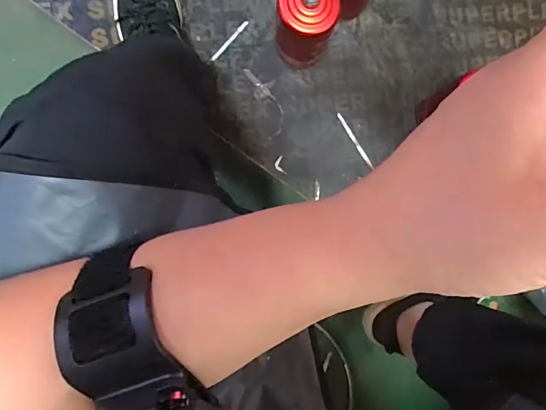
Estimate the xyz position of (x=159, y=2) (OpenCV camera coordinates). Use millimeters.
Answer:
(-161, -295, 648)

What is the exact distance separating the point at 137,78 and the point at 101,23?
1.326ft

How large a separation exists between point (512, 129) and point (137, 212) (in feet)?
0.604

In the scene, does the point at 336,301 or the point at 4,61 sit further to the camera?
the point at 4,61

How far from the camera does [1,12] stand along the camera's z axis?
2.636 feet

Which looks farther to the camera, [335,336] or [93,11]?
[335,336]

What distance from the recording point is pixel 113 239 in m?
0.232

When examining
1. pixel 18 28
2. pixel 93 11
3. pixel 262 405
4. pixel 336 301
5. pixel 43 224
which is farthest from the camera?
pixel 18 28

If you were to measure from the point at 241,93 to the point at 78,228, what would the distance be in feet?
1.747

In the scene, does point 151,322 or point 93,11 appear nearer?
point 151,322

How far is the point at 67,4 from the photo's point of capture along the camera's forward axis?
27.55 inches

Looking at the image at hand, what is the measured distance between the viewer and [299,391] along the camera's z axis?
0.430 metres

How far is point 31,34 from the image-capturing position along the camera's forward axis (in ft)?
2.649

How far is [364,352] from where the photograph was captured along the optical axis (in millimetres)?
880

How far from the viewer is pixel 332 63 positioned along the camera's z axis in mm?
726

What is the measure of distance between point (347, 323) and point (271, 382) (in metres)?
0.489

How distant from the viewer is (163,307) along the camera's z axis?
159 millimetres

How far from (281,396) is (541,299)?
675 millimetres

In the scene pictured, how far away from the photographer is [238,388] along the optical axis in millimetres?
328

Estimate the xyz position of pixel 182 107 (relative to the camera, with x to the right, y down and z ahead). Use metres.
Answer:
(-0.085, -0.093, 0.427)

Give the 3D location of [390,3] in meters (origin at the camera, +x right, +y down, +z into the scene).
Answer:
(0.204, -0.348, 0.724)

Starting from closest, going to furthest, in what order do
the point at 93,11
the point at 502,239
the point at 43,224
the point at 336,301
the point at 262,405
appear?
the point at 502,239
the point at 336,301
the point at 43,224
the point at 262,405
the point at 93,11

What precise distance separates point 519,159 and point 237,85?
2.094 feet
